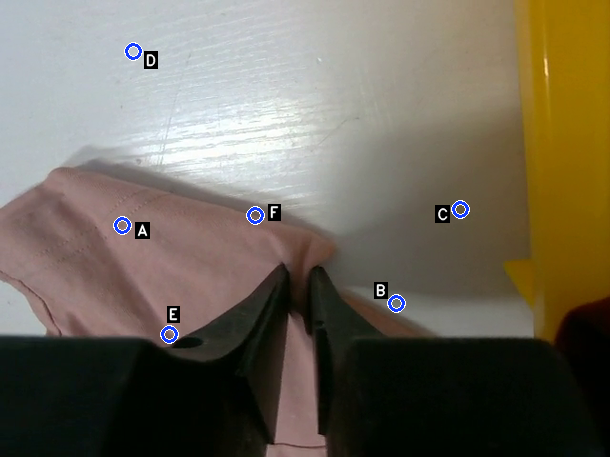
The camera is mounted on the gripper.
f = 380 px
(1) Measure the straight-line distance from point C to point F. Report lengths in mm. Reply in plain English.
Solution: 74 millimetres
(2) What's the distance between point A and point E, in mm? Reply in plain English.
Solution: It comes to 53 millimetres.
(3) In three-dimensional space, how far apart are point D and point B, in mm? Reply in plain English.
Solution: Close to 132 millimetres.
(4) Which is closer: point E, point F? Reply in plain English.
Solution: Point F sits closer.
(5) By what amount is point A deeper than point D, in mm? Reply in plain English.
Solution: About 20 millimetres further away.
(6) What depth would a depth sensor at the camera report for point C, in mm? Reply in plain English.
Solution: Maybe 127 millimetres.
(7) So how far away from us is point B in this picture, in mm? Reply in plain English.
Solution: About 144 millimetres.
